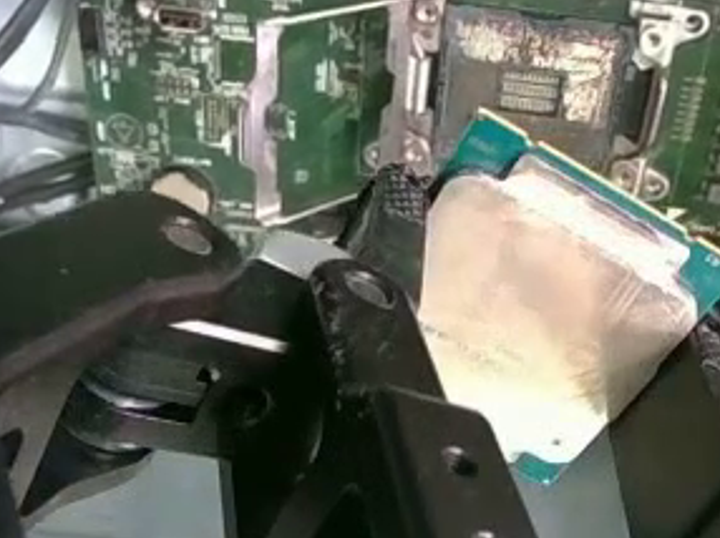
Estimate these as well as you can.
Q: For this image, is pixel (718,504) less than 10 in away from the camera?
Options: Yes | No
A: Yes
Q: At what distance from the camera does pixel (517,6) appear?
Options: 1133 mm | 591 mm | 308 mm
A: 308 mm
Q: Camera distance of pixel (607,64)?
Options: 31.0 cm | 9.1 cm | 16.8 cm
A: 31.0 cm
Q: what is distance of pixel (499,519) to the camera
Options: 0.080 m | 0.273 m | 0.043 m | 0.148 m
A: 0.080 m
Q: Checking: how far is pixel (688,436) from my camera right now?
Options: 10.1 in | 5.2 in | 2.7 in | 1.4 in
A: 5.2 in
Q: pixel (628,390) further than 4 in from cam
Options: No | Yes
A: Yes
